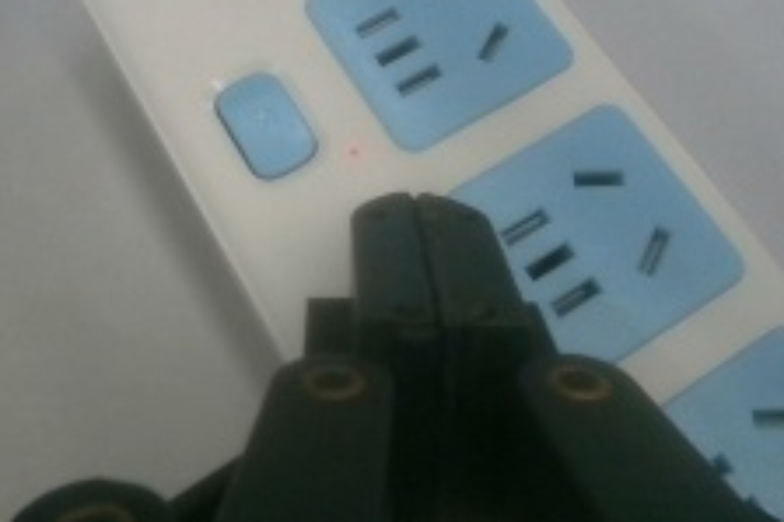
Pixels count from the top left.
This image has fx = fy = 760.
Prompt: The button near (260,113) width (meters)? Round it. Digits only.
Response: 0.01

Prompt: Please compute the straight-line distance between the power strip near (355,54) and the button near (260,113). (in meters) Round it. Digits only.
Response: 0.02

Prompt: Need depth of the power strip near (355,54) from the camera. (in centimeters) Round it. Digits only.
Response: 12

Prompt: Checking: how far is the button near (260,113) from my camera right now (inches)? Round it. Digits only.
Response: 5

